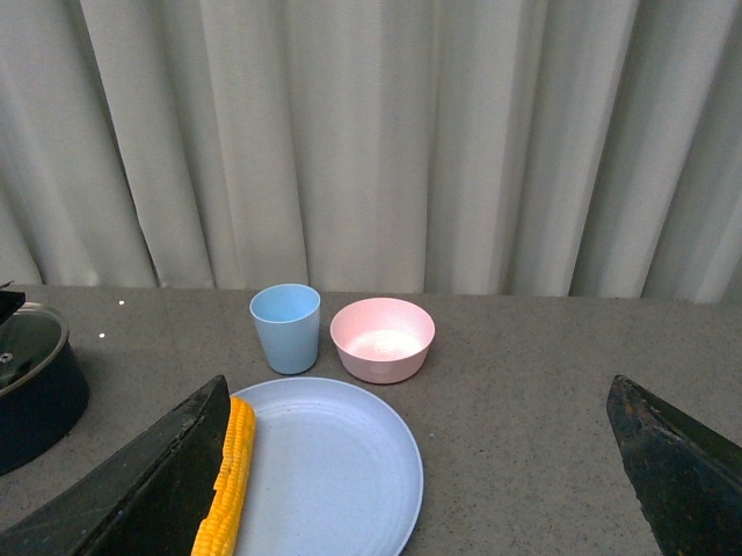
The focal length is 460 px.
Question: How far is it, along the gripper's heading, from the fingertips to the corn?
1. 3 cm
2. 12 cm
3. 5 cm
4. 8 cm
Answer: 2. 12 cm

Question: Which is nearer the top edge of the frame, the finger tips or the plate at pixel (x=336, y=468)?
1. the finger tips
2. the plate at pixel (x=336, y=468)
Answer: 1. the finger tips

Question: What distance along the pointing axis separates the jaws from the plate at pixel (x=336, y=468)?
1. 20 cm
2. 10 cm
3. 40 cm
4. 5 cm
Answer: 1. 20 cm

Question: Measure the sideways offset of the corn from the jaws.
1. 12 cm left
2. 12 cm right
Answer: 1. 12 cm left

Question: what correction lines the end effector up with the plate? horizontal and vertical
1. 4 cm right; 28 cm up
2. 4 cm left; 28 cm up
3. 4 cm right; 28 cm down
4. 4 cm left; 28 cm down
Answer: 4. 4 cm left; 28 cm down

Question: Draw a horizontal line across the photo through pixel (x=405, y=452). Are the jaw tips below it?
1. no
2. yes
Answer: 1. no

